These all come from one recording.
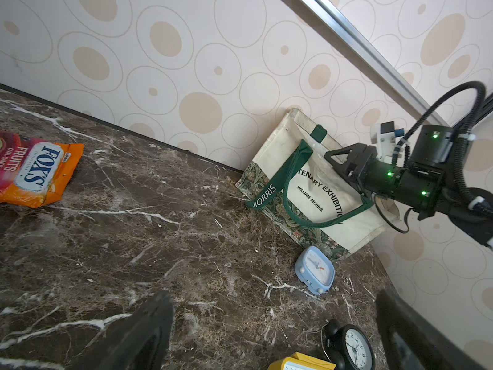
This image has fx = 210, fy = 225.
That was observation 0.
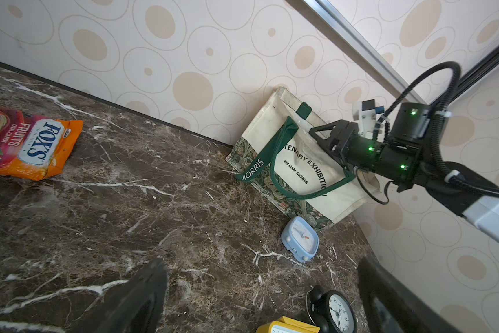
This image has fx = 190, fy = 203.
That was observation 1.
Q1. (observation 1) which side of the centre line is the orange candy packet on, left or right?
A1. left

